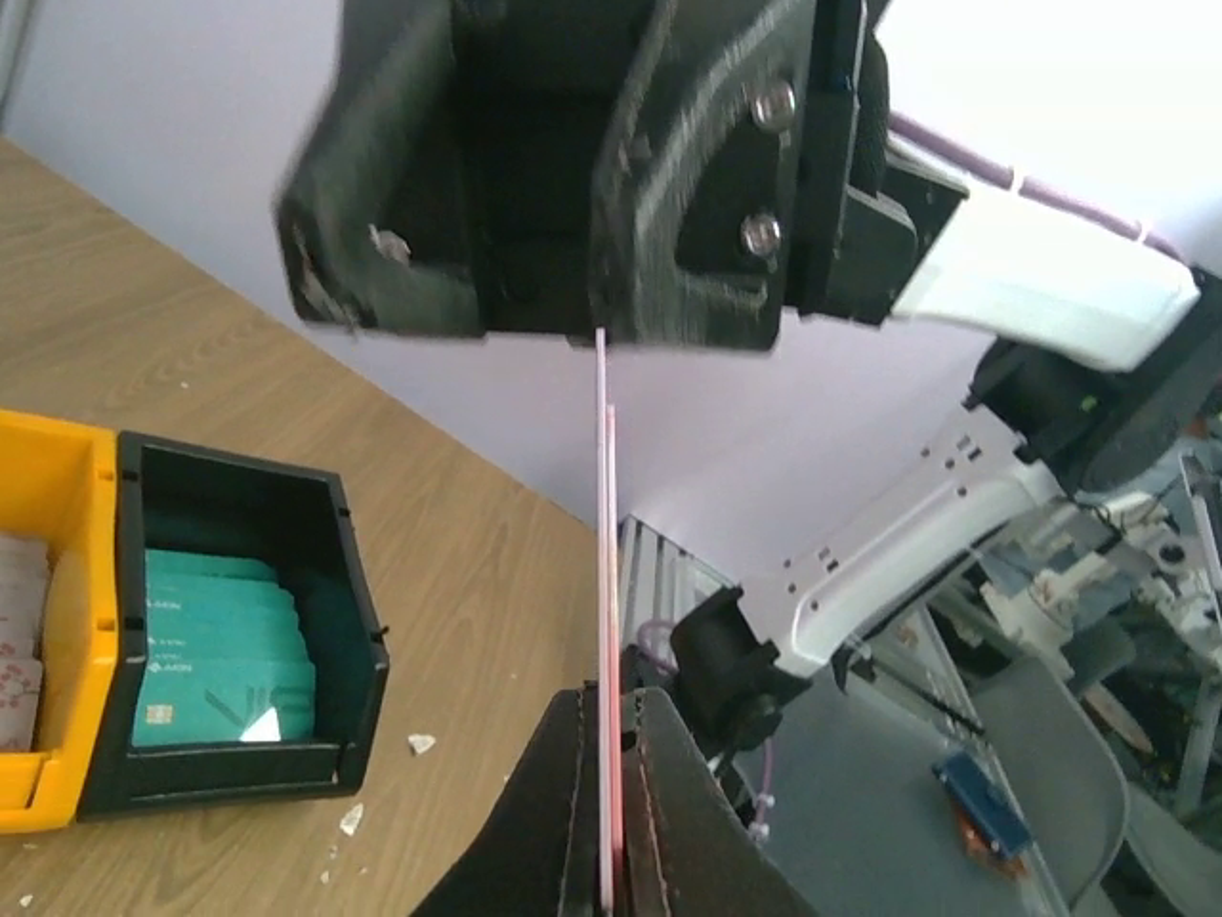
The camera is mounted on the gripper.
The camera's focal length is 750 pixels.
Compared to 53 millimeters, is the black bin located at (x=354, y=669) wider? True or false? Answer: True
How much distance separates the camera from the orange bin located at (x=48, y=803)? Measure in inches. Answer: 11.1 inches
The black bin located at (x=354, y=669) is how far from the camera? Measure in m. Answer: 0.384 meters
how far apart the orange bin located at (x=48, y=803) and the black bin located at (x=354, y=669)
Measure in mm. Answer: 133 millimeters
